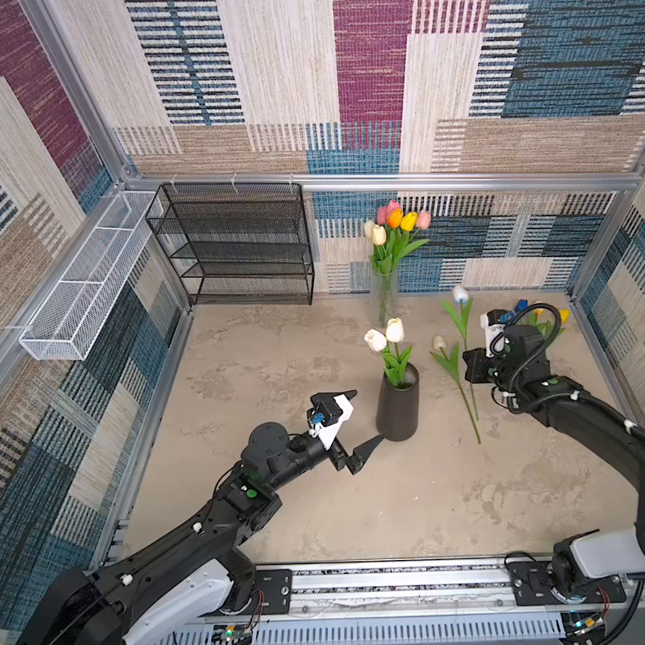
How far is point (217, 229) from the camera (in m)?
1.095
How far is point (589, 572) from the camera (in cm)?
62.7
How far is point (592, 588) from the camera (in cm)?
69.3
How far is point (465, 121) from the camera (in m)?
0.888
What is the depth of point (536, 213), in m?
1.090
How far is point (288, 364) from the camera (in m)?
1.074
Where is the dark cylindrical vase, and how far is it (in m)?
(398, 407), 0.884 m
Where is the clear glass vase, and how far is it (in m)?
(386, 286), 1.067 m
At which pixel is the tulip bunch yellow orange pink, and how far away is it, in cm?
(399, 242), 99.0 cm
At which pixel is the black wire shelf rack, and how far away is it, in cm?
(229, 244), 112.4 cm
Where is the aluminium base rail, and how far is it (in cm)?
(445, 601), 73.8 cm
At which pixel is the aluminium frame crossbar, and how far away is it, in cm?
(288, 182), 93.9 cm
